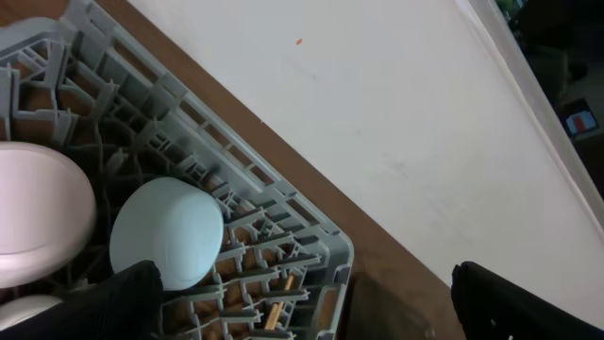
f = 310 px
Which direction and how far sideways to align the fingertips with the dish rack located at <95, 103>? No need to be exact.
left: 0.23 m
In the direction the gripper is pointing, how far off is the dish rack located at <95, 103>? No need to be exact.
~0.27 m
